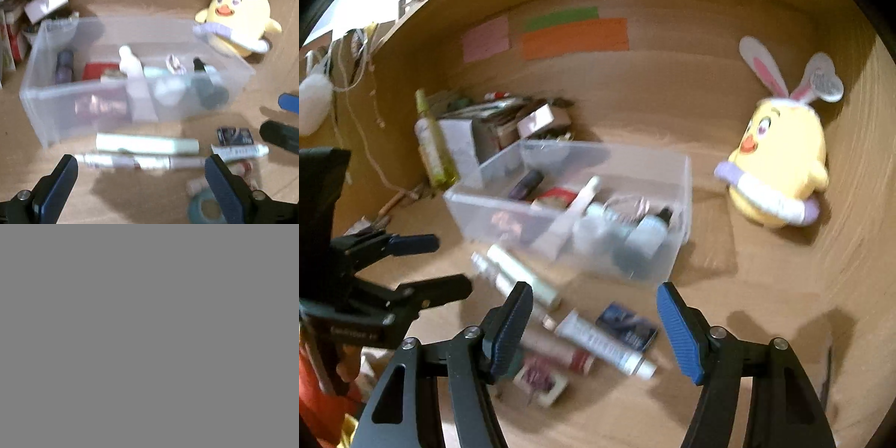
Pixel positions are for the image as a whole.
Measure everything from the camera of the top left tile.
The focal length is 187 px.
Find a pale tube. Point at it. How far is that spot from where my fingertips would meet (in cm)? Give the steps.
Where the fingertips would meet: at (141, 156), depth ~ 13.1 cm
Pale tube: at (146, 145), depth ~ 18.5 cm
Ahead = object depth - fingertip depth = 18.5 - 13.1 = 5.4 cm
Right of the fingertips ~ 0.5 cm
Down from the fingertips ~ 0.3 cm
Total distance = sqrt(ahead**2 + right**2 + down**2) = sqrt(5.4**2 + 0.5**2 + 0.3**2) = 5.4 cm
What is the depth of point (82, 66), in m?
0.279
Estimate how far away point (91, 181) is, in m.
0.162
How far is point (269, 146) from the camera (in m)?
0.216
